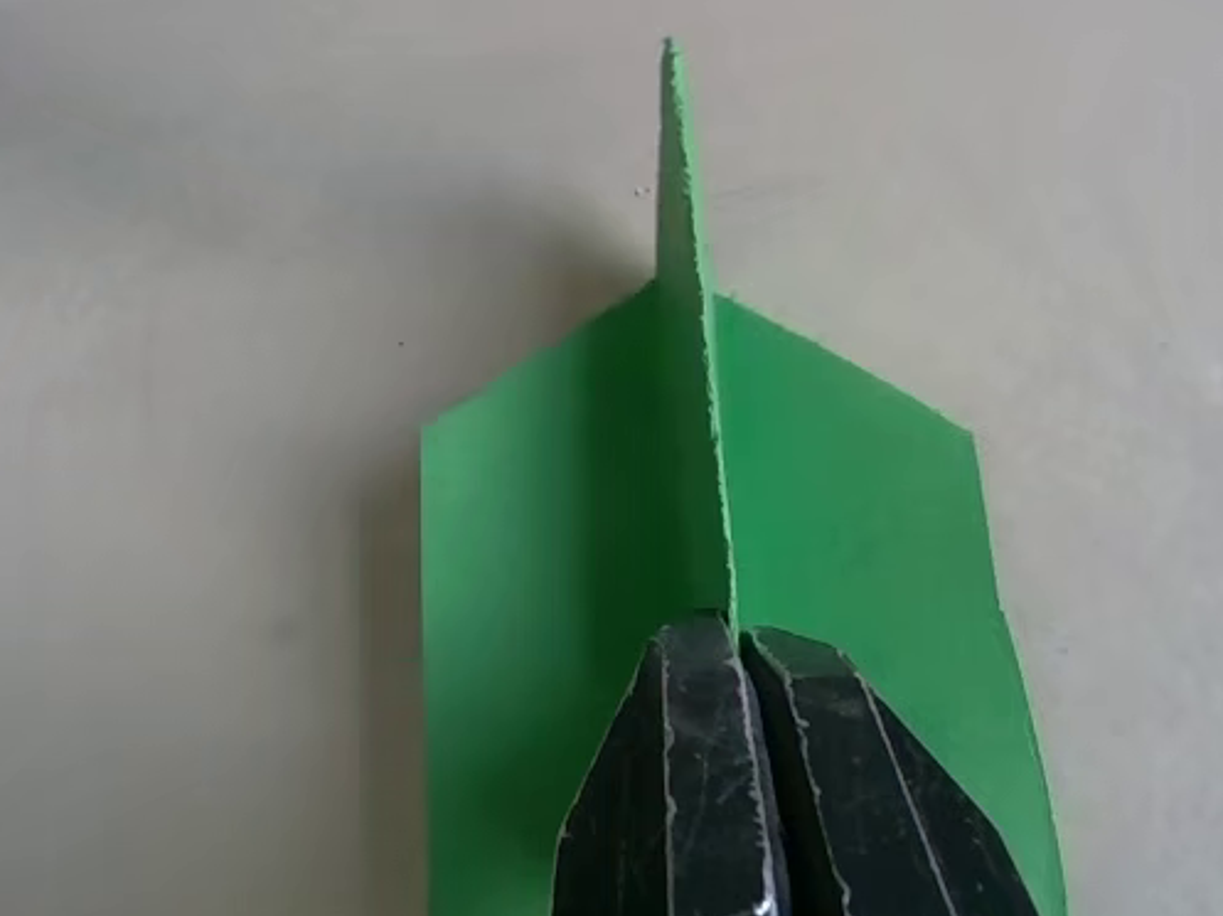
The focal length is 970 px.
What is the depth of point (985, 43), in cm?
21.3
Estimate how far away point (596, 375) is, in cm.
15.6
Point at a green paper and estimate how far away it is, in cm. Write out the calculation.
Pixel: (611, 434)
Opposite edges: (425, 553), (979, 484)
Size in the image = √((979 - 425)² + (553 - 484)²) = 558 px
Real size ≈ 8.4 cm
Distance from the camera = focal length · real size / size in the image = 970 · 8.4 / 558 = 14.6 cm
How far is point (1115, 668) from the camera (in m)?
0.130
